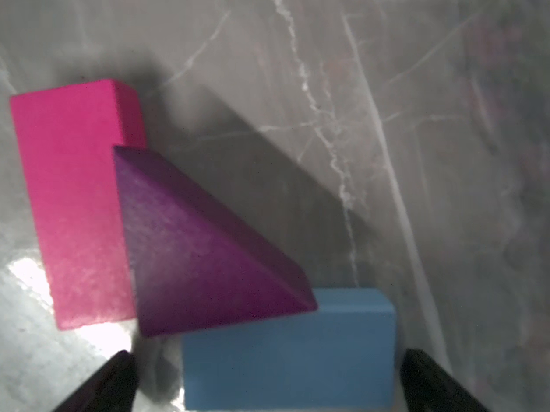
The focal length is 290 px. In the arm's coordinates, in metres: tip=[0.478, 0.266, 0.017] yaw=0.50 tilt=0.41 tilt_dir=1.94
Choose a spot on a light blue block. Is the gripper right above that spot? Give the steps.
Light blue block: pixel (317, 360)
Where the gripper would land: (267, 372)
Error right in the image ~ 0.013 m
Error up in the image ~ 0.013 m
Image right, in the arm's axes = (cos(yaw), sin(yaw)) = (cos(0.50), sin(0.50)) = (0.878, 0.479)
Image up, in the arm's axes = (-sin(yaw), cos(yaw)) = (-0.479, 0.878)
Move = error right * image right + error up * image up = 0.013 * (0.878, 0.479) + 0.013 * (-0.479, 0.878) = (0.005, 0.018) m
Goal = tip + move = (0.478, 0.266) + (0.005, 0.018) = (0.483, 0.284) m
Length of the move = sqrt(0.005**2 + 0.018**2) = 0.019 m
Lined up (within 0.02 m)? 0.019 < 0.02, so yes
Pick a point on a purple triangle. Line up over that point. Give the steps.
Purple triangle: pixel (212, 276)
Where the gripper would land: (267, 372)
Error right in the image ~ -0.015 m
Error up in the image ~ 0.038 m
Image right, in the arm's axes = (cos(yaw), sin(yaw)) = (cos(0.50), sin(0.50)) = (0.878, 0.479)
Image up, in the arm's axes = (-sin(yaw), cos(yaw)) = (-0.479, 0.878)
Move = error right * image right + error up * image up = -0.015 * (0.878, 0.479) + 0.038 * (-0.479, 0.878) = (-0.031, 0.026) m
Goal = tip + move = (0.478, 0.266) + (-0.031, 0.026) = (0.447, 0.292) m
Length of the move = sqrt((-0.031)**2 + 0.026**2) = 0.040 m
Lined up before moving (within 0.02 m)? 0.040 >= 0.02, so no
